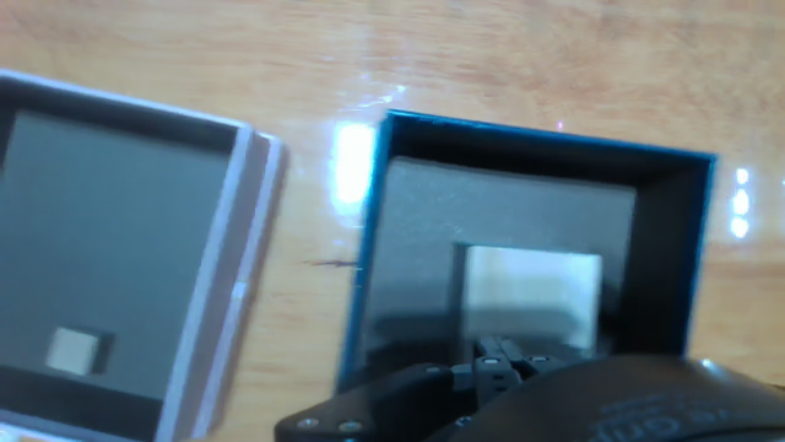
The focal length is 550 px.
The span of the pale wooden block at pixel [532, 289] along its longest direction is 6cm.
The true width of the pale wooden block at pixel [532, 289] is 4cm.
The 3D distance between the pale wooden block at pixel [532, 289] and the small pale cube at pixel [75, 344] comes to 22cm.
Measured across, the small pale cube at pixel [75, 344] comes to 2cm.
